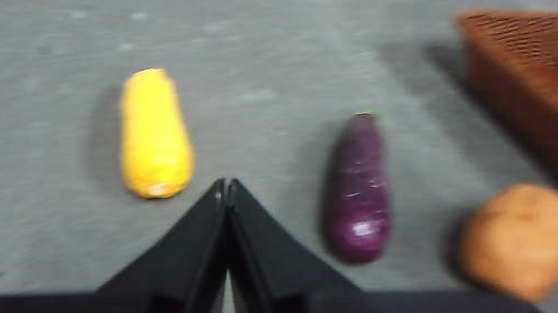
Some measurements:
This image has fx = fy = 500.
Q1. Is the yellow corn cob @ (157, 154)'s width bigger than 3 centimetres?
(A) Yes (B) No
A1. A

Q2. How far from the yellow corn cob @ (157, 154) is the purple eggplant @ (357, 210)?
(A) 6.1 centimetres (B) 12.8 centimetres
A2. B

